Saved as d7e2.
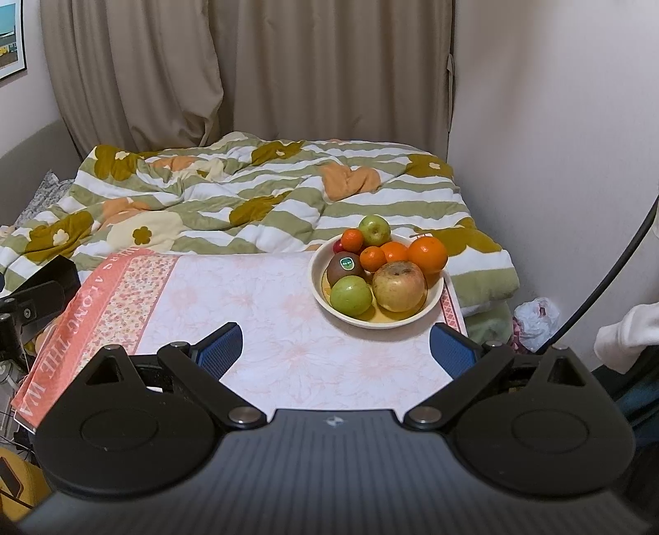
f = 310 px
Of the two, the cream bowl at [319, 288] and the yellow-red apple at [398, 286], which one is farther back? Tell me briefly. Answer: Looks like the cream bowl.
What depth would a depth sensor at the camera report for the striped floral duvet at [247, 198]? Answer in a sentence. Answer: The striped floral duvet at [247, 198] sits about 104.0 centimetres away.
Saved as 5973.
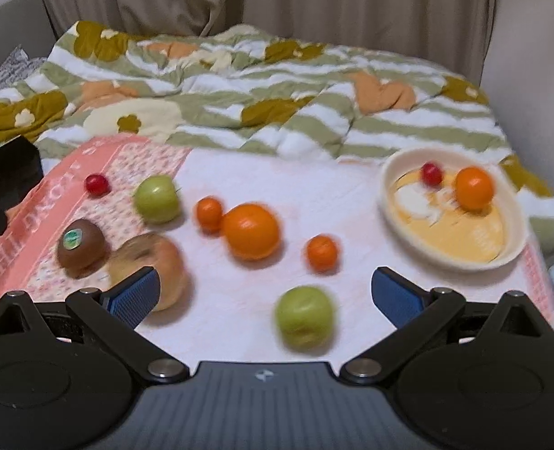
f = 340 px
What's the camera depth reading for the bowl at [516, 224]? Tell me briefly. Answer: Looks like 34.3 centimetres.
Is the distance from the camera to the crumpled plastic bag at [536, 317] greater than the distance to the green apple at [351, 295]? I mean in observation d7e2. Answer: yes
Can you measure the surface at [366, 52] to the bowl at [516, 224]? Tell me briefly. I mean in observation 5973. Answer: Best guess: 109.7 centimetres.
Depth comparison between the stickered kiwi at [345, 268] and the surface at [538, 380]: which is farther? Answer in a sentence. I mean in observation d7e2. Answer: The stickered kiwi at [345, 268] is farther.
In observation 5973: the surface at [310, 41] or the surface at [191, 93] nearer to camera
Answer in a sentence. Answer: I'd say the surface at [191, 93].
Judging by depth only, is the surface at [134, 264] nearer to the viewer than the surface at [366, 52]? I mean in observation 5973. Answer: yes
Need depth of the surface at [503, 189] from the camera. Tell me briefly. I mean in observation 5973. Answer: About 37.7 centimetres from the camera.
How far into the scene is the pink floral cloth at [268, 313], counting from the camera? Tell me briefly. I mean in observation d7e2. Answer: 43.7 centimetres from the camera.
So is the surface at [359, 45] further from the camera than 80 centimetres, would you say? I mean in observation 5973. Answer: yes
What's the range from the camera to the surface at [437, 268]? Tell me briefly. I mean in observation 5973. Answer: Looks like 33.4 centimetres.
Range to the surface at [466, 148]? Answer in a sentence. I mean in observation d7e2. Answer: The surface at [466, 148] sits about 120.9 centimetres away.
